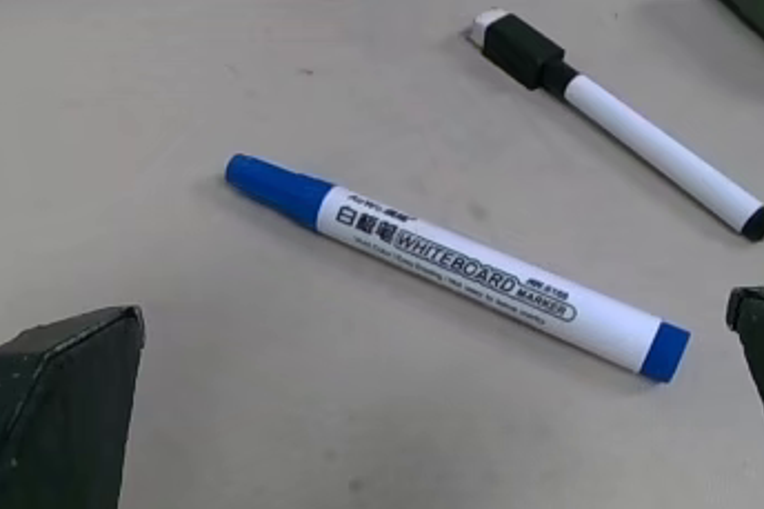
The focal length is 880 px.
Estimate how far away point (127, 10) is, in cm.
24.7
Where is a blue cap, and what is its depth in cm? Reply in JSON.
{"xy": [296, 194], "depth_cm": 19.6}
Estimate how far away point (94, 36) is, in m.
0.240
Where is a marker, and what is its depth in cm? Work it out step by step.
Location: (538, 298)
Edges: (230, 164), (678, 359)
Size in the image = sqrt((678 - 230)^2 + (359 - 164)^2) = 489 px
True size: about 10.5 cm
Depth = focal length * true size / size in the image = 880 * 10.5 / 489 = 18.9 cm
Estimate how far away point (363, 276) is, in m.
0.191
